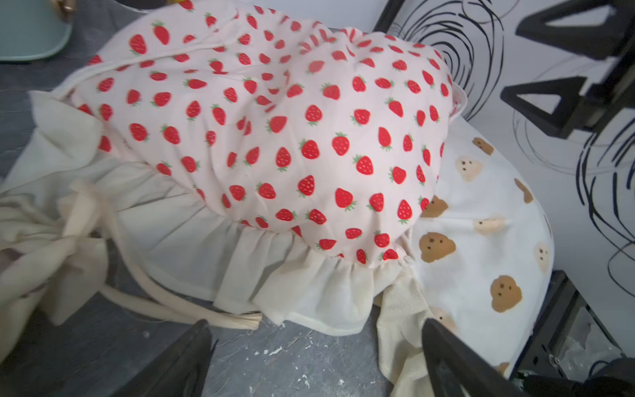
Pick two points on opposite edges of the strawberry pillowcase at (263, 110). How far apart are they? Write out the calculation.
True span ≈ 38.3 cm
Endpoints: (98, 53), (438, 172)
Span in pixels = √((438 - 98)² + (172 - 53)²) = 360 px
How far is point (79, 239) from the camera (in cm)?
18.6
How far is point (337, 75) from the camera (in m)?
0.215
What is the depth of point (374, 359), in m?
0.257
